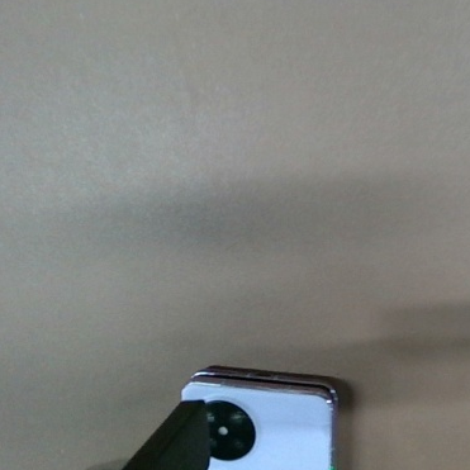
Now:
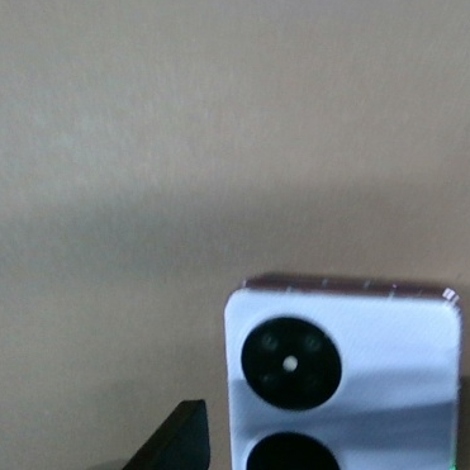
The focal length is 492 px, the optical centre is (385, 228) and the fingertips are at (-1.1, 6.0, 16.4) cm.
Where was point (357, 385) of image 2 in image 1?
[266, 445]
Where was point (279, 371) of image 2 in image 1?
[216, 435]
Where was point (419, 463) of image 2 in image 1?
out of view
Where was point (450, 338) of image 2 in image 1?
[324, 419]
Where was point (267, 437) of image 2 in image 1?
out of view
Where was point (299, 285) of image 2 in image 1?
[231, 378]
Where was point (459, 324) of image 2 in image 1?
[330, 410]
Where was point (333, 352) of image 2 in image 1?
[250, 425]
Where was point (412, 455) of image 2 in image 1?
out of view
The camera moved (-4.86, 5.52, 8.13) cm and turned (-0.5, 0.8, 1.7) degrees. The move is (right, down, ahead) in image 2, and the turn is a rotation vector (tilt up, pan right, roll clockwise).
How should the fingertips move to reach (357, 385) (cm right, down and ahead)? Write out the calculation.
In image 1: (266, 445)
Lens distortion: small
With the camera's turn undone = (266, 445) rotated by (0.5, -0.8, -1.7) degrees = (266, 444)
Disparity in x = 266 - 357 = -91 px
Pixels from centre = 266 - 385 = -119 px
Depth = (focal length * move right - pixels from centre * move ahead) / disparity = (492 * (-4.86) - (-119) * 8.13) / (-91) = (-2391.12 - (-967.47)) / (-91) = -1423.65 / (-91) = 15.6 cm
Right of the camera = (x - centre x) * depth / focal length = (357 - 385) * 15.6 / 492 = -0.9 cm
Down from the camera = (y - centre y) * depth / focal length = (385 - 228) * 15.6 / 492 = 5.0 cm
From the fingertips = (right, down, depth) - fingertips = (-0.9, 5.0, 15.6) - (-1.1, 6.0, 16.4) = (0.2, -1.0, -0.8) cm
Between the fingers? maybe
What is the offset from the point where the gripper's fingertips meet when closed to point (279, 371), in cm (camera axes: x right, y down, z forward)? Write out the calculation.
In image 1: (216, 435)
Lens distortion: small
With the camera's turn undone = (216, 435) rotated by (0.5, -0.8, -1.7) degrees = (215, 436)
Disparity in y = 436 - 371 = 65 px
Pixels from centre = 436 - 228 = 208 px
Depth = (focal length * move down - pixels from centre * move ahead) / disparity = (492 * 5.52 - 208 * 8.13) / 65 = (2715.84 - 1691.04) / 65 = 1024.8 / 65 = 15.8 cm
Right of the camera = (x - centre x) * depth / focal length = (279 - 385) * 15.8 / 492 = -3.4 cm
Down from the camera = (y - centre y) * depth / focal length = (371 - 228) * 15.8 / 492 = 4.6 cm
From the fingertips = (right, down, depth) - fingertips = (-3.4, 4.6, 15.8) - (-1.1, 6.0, 16.4) = (-2.3, -1.4, -0.6) cm
Between the fingers? maybe
